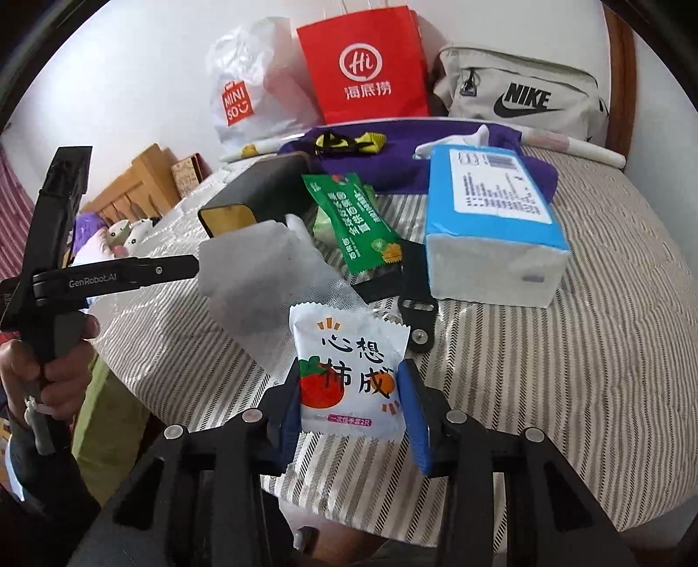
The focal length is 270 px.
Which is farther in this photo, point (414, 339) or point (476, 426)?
point (414, 339)

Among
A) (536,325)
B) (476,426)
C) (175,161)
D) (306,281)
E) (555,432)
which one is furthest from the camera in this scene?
(175,161)

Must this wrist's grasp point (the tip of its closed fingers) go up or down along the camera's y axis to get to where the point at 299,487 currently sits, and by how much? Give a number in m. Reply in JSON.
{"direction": "down", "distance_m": 0.071}

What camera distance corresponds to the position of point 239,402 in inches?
6.40

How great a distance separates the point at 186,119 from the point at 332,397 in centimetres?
101.1

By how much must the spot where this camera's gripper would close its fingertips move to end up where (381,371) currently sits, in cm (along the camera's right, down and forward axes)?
(1.0, -0.6, -1.9)

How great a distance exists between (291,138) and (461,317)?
0.499m

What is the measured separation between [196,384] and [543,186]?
37.5 cm

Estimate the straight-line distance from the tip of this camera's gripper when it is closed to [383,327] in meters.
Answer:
0.028

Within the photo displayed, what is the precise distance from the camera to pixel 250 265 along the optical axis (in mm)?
192

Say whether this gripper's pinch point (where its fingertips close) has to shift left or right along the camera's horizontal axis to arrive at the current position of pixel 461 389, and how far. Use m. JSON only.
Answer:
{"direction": "right", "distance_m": 0.061}

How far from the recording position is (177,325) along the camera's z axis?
224 millimetres

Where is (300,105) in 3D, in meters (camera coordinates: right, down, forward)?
(-0.119, -0.425, 0.473)

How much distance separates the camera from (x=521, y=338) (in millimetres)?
150

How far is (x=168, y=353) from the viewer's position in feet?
0.665

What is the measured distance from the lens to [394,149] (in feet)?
1.216

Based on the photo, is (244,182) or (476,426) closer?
(476,426)

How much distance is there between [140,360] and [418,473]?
0.269m

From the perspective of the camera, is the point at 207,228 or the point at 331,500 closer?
the point at 331,500

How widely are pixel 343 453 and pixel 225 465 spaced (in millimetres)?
94

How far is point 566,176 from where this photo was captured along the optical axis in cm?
27.1

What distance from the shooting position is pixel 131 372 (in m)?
0.198

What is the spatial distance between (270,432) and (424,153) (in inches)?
13.05

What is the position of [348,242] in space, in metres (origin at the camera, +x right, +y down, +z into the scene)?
(-0.005, -0.043, 0.204)

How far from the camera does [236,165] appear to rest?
52.5cm

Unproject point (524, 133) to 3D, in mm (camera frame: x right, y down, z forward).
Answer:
(293, -286, 332)

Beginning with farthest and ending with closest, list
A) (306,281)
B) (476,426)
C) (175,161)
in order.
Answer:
(175,161) > (306,281) > (476,426)
